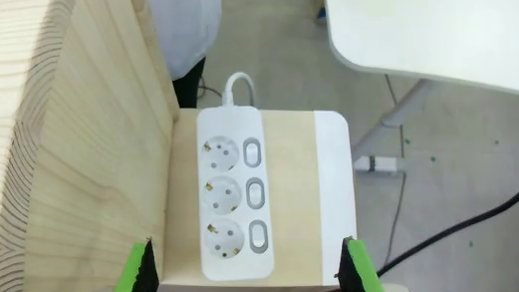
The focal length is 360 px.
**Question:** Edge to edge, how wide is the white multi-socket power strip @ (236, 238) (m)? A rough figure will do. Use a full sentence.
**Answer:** To fit around the white multi-socket power strip @ (236, 238), the fingers should spread 0.07 m.

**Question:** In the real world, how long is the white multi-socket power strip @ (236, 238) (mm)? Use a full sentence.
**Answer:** The maximum extent of the white multi-socket power strip @ (236, 238) is roughly 176 mm.

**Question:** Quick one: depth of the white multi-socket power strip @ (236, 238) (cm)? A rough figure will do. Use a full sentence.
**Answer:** The depth of the white multi-socket power strip @ (236, 238) is 33 cm.

